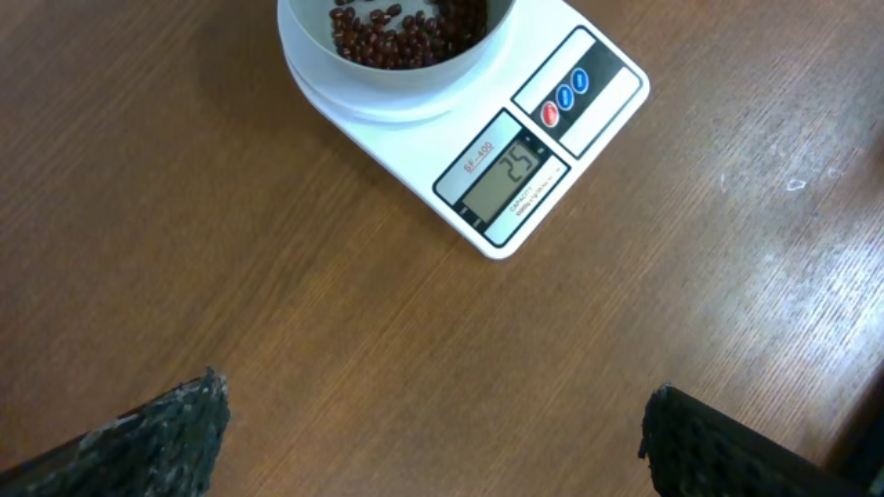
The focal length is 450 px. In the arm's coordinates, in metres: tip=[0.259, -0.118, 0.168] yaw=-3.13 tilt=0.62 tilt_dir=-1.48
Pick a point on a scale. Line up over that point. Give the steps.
Scale: pixel (489, 142)
Where the gripper would land: (456, 353)
Offset right in the image ≈ 0.019 m
Offset up in the image ≈ 0.127 m
Image right, in the arm's axes = (cos(yaw), sin(yaw)) = (cos(-3.13), sin(-3.13)) = (-1.000, -0.012)
Image up, in the arm's axes = (-sin(yaw), cos(yaw)) = (0.012, -1.000)
Move = offset right × image right + offset up × image up = 0.019 × (-1.000, -0.012) + 0.127 × (0.012, -1.000) = (-0.017, -0.127) m
Goal = tip + move = (0.259, -0.118) + (-0.017, -0.127) = (0.242, -0.245) m
Length of the move = √((-0.017)² + (-0.127)²) = 0.128 m
Lined up to begin with (within 0.02 m)? 0.128 ≥ 0.02, so no
